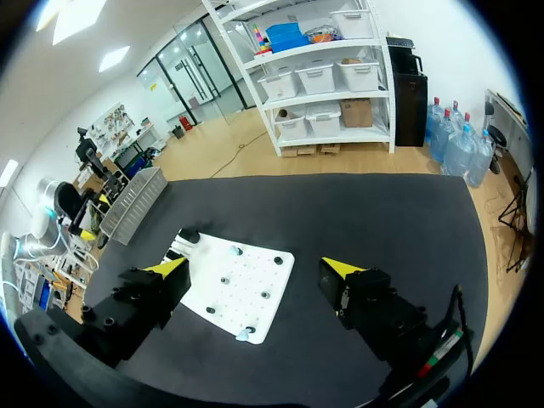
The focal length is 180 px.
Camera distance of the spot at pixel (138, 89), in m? roughly 3.28 metres
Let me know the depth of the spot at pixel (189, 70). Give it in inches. roughly 117 inches
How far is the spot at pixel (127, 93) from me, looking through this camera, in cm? roughly 306 centimetres
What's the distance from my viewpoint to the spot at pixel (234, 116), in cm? roughly 339 centimetres
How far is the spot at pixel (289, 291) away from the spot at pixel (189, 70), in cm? roughly 433 centimetres
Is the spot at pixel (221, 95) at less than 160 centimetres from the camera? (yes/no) no
